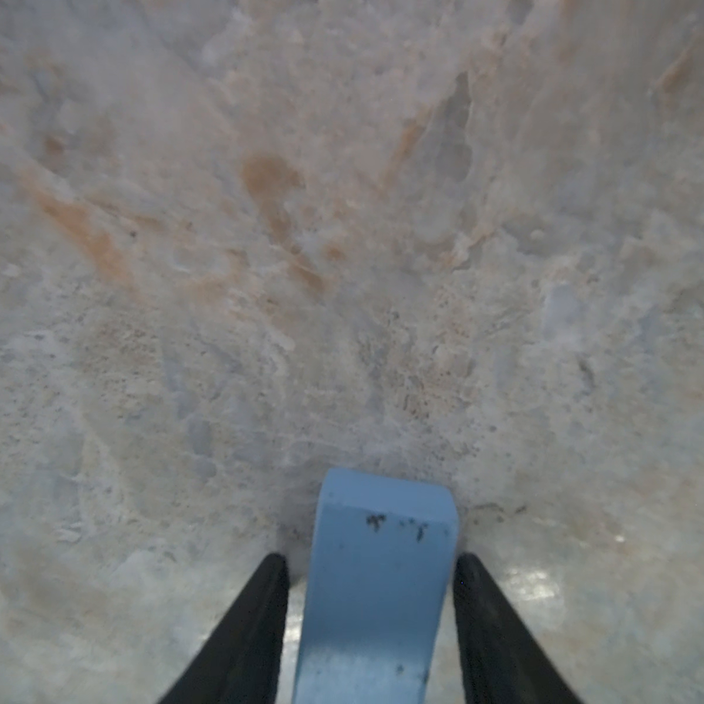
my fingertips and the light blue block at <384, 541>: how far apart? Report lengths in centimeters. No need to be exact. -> ~2cm
